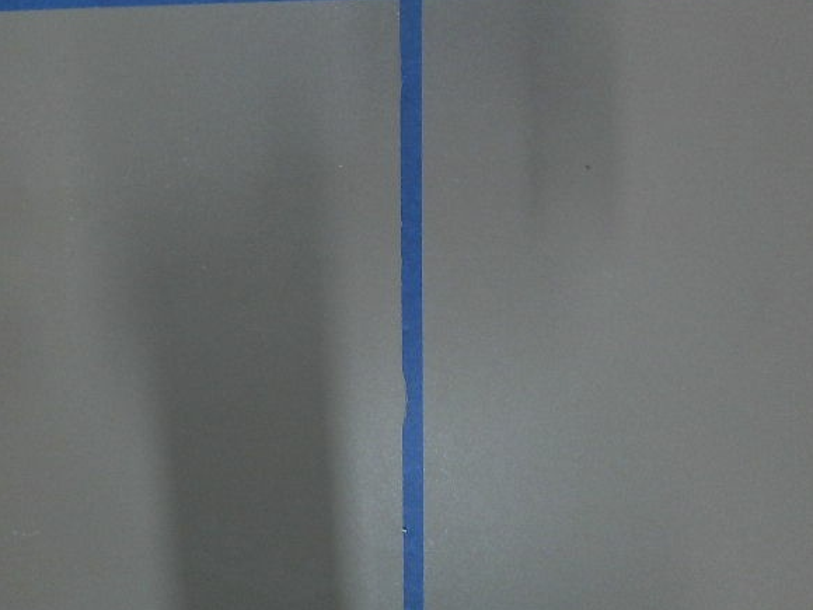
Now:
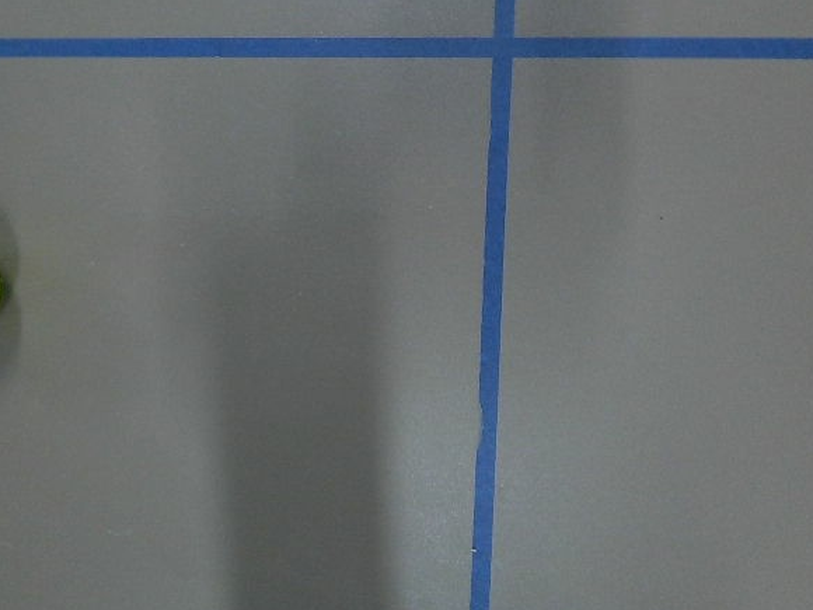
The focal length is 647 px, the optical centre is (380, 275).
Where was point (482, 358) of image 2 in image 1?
[404, 326]
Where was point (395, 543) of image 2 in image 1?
[321, 527]
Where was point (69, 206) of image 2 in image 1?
out of view
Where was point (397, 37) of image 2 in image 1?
out of view
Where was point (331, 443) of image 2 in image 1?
[247, 425]
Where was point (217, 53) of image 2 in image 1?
[97, 3]
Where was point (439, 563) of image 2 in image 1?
[368, 545]
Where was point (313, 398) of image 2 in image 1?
[225, 379]
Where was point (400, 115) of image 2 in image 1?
[302, 65]
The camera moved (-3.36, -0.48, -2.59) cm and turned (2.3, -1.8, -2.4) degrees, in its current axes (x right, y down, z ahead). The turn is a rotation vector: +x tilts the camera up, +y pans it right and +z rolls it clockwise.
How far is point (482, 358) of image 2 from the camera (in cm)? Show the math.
In image 1: (404, 326)
Lens distortion: small
Corrected for the turn = (404, 326) rotated by (-2.3, 1.8, 2.4) degrees = (422, 354)
Parallax in x = 422 - 482 = -60 px
Pixels from centre = 422 - 380 = 42 px
Depth = (focal length * move right - pixels from centre * move ahead) / parallax = (647 * (-3.36) - 42 * (-2.59)) / (-60) = (-2173.92 - (-108.78)) / (-60) = -2065.14 / (-60) = 34.4 cm
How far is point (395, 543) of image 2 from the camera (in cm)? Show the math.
In image 1: (321, 527)
Lens distortion: small
Corrected for the turn = (321, 527) rotated by (-2.3, 1.8, 2.4) degrees = (329, 554)
Parallax in x = 329 - 395 = -66 px
Pixels from centre = 329 - 380 = -51 px
Depth = (focal length * move right - pixels from centre * move ahead) / parallax = (647 * (-3.36) - (-51) * (-2.59)) / (-66) = (-2173.92 - 132.09) / (-66) = -2306.01 / (-66) = 34.9 cm
